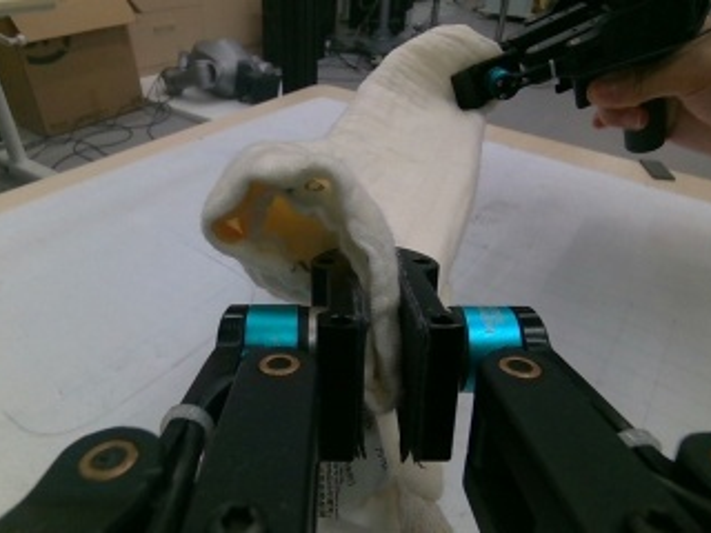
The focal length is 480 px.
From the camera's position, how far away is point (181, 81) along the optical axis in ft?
8.08

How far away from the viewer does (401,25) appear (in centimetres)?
353.7

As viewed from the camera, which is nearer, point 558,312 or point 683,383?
point 683,383

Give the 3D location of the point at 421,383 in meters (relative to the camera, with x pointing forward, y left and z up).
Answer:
(0.079, -0.010, -0.019)

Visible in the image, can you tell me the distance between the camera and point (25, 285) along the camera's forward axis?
0.29 meters

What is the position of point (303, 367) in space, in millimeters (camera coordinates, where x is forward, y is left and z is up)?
(69, 8, -14)

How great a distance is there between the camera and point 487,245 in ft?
1.17

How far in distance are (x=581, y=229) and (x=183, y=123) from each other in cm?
222.8

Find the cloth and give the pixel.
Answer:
(374, 209)

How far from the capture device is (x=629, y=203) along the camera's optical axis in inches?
16.63

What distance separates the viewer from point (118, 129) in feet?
7.09

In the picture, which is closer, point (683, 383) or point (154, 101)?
point (683, 383)

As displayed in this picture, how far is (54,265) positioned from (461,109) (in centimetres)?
28.1

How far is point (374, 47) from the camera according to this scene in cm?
339.6

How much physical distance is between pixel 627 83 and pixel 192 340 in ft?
0.96

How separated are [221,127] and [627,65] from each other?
0.41 metres

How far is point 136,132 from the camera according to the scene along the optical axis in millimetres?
2156

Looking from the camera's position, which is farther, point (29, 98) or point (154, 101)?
point (154, 101)
